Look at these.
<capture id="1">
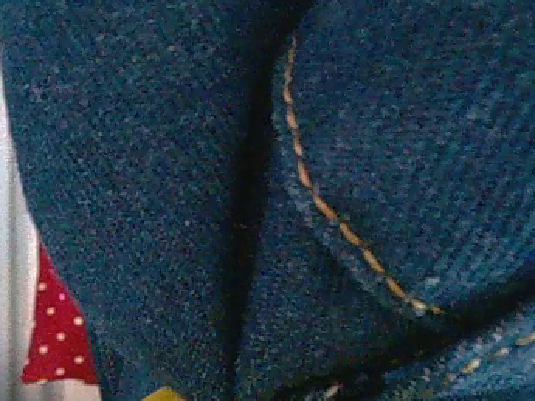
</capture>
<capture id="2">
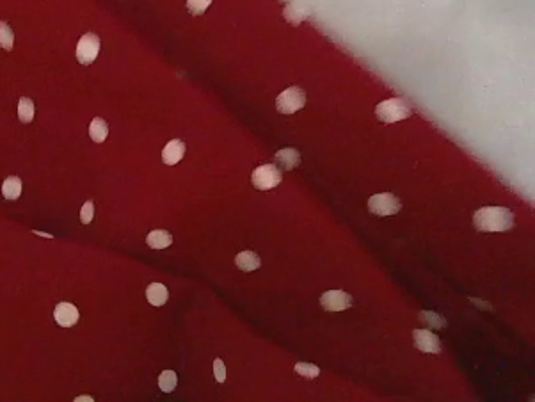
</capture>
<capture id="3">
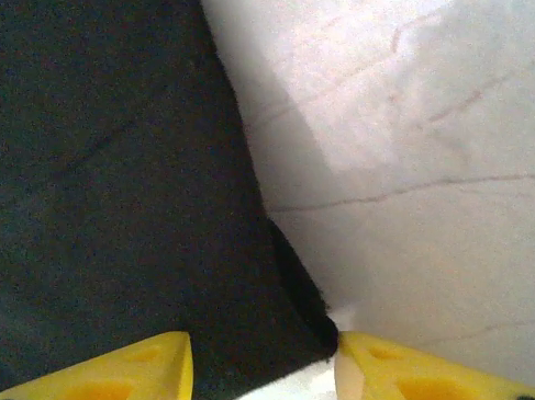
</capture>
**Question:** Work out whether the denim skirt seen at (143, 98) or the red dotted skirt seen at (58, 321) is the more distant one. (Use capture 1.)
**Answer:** It would be the red dotted skirt.

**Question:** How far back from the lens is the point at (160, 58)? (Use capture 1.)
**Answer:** 6.7 centimeters.

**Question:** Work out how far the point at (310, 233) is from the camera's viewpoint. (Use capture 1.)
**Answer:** Depth: 6.4 centimeters.

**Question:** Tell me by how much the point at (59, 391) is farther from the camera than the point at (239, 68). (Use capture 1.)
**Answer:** 27.8 centimeters more distance.

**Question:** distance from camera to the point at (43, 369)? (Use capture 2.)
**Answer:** Roughly 10.6 centimeters.

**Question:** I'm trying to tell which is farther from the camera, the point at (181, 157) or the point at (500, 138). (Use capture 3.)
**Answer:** Looks like the point at (181, 157).

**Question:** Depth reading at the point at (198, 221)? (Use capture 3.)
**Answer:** 10.6 centimeters.

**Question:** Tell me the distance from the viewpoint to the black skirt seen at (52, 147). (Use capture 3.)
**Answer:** Maybe 11.5 centimeters.

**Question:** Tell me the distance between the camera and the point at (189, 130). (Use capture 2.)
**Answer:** It's about 10.8 centimeters away.

